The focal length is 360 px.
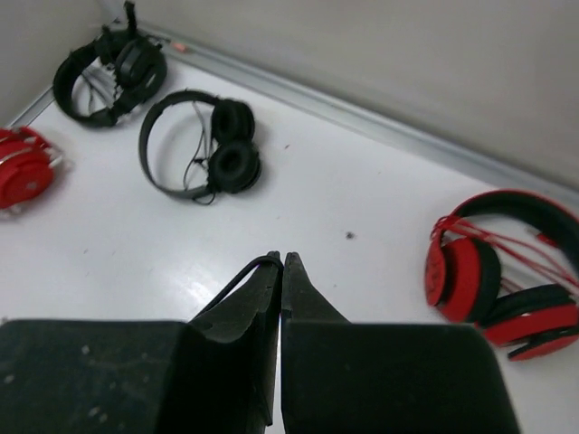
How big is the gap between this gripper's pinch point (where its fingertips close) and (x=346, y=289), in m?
0.285

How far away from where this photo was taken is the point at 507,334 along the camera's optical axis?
0.317m

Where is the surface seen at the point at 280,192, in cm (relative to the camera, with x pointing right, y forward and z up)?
(-2.4, 48.4, 3.0)

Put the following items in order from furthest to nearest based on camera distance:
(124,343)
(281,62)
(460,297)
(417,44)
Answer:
(281,62) → (417,44) → (460,297) → (124,343)

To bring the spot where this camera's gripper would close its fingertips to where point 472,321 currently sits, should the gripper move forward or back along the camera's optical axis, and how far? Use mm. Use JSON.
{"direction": "forward", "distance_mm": 185}

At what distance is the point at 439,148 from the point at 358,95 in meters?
0.140

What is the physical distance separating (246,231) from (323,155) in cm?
15.1

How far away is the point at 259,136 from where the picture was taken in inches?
20.74

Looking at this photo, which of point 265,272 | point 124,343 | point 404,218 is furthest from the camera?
point 404,218

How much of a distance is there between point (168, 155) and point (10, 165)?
205mm

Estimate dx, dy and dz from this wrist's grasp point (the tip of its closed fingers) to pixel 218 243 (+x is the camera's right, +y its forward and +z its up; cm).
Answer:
(-9.7, 31.5, -1.9)

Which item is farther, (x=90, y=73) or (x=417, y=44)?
(x=90, y=73)

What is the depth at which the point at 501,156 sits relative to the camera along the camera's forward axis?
1.531 ft

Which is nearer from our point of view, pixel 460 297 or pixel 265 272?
pixel 265 272

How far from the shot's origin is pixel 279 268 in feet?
0.394

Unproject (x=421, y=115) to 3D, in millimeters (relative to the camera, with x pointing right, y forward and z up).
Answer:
(170, 488, 137)

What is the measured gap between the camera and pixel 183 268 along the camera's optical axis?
0.456 meters

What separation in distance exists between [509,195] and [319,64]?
310mm

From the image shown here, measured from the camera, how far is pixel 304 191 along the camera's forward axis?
0.479 metres

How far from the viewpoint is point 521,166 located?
1.519 ft

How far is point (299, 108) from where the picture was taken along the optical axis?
21.26 inches

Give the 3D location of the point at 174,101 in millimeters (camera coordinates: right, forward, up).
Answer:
(-180, 517, 165)

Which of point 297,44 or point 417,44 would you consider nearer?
point 417,44

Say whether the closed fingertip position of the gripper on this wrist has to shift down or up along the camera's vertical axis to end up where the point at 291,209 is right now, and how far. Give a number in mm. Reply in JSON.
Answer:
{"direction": "up", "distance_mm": 26}

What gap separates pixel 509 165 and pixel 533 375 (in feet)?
0.847

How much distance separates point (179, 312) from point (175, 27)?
1.716 ft

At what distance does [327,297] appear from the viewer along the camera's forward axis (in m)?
0.418
